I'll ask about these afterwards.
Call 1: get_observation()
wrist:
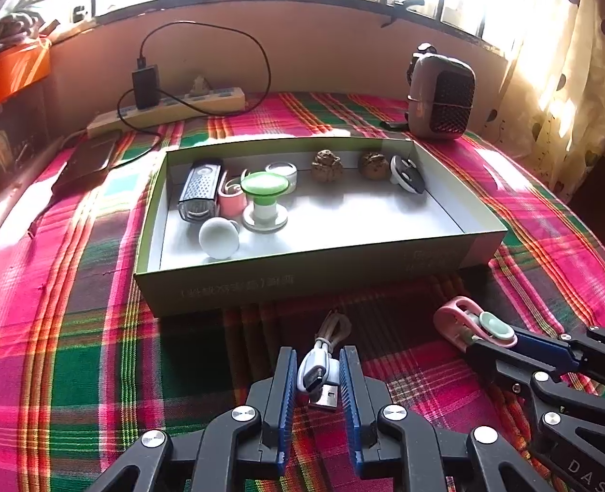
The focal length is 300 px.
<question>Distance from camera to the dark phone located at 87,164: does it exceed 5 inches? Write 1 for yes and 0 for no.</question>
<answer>1</answer>
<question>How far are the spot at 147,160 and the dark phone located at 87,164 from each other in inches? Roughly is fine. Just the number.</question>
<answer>3</answer>
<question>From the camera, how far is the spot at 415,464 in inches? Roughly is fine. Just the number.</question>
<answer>2</answer>
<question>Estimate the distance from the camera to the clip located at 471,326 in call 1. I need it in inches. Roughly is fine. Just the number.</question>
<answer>5</answer>
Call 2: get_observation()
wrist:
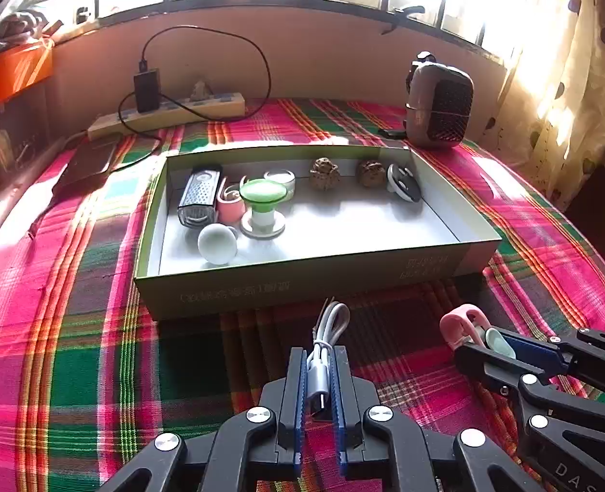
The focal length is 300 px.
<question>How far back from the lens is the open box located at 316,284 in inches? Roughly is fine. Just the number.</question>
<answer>6</answer>
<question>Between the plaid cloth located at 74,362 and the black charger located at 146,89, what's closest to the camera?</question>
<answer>plaid cloth</answer>
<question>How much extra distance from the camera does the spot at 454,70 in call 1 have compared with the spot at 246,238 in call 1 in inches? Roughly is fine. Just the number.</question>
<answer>5</answer>
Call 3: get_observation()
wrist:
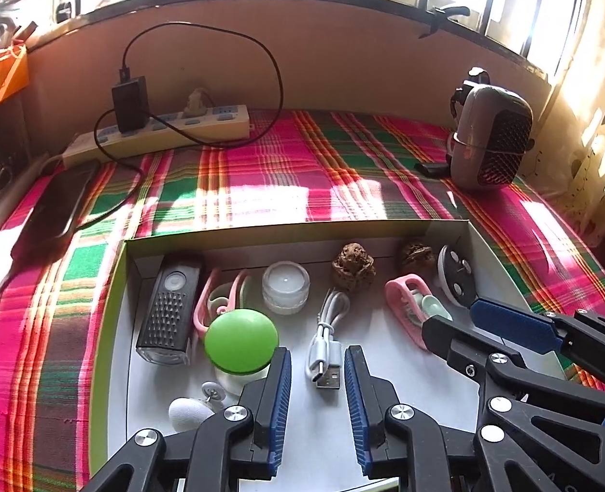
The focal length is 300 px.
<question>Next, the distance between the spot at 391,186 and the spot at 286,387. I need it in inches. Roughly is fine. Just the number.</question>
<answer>10</answer>
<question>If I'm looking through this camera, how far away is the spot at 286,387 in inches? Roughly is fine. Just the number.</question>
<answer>4</answer>
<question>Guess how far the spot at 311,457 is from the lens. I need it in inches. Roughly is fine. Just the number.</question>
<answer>4</answer>
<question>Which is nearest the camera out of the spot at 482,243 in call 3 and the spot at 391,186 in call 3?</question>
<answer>spot at 482,243 in call 3</answer>
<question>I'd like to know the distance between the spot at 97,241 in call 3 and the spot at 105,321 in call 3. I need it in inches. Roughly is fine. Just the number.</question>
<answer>5</answer>
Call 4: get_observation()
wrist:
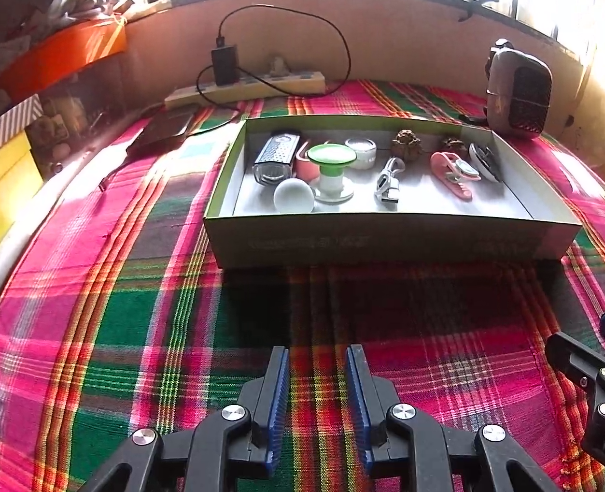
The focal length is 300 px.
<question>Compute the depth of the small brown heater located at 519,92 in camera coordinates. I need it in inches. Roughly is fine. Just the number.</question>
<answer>11</answer>
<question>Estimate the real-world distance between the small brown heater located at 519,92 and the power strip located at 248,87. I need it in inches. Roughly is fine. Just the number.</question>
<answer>15</answer>
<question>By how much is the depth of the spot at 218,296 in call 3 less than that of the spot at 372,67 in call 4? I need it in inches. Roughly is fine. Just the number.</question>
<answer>13</answer>
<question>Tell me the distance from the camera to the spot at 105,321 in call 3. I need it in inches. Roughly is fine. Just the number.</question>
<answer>5</answer>
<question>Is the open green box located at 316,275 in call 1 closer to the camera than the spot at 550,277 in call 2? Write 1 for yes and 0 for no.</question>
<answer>1</answer>
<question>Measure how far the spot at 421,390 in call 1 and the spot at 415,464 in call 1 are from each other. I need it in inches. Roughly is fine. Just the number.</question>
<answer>4</answer>
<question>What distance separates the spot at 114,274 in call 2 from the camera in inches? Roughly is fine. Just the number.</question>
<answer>7</answer>
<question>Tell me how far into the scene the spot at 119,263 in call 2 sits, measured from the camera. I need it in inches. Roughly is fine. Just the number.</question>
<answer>7</answer>
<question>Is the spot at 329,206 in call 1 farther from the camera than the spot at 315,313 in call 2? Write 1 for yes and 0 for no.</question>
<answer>1</answer>
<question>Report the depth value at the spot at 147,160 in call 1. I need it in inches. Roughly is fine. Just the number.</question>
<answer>12</answer>
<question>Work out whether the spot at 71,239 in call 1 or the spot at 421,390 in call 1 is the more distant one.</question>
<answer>spot at 71,239 in call 1</answer>
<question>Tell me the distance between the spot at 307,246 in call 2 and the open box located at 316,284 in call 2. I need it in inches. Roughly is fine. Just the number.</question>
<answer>2</answer>
